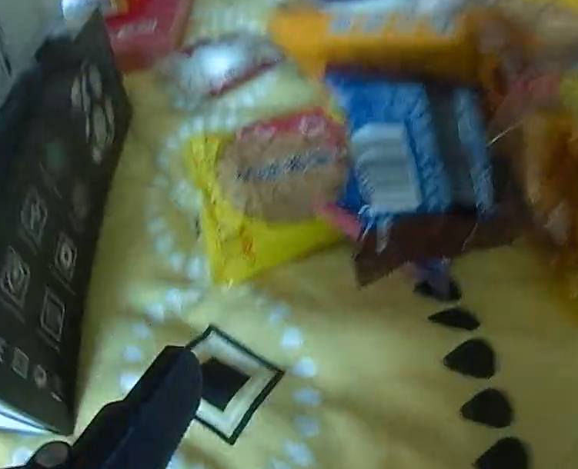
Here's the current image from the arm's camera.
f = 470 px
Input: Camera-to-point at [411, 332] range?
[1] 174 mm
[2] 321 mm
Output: [1] 174 mm
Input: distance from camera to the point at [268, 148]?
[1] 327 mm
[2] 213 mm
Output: [2] 213 mm
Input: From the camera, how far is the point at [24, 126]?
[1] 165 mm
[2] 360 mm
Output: [1] 165 mm
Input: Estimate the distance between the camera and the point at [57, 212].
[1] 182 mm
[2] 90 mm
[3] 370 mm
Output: [1] 182 mm
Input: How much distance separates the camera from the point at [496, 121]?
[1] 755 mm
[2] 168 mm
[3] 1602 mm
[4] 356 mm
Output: [2] 168 mm
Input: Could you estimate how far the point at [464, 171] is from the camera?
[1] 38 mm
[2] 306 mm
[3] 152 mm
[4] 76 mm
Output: [3] 152 mm
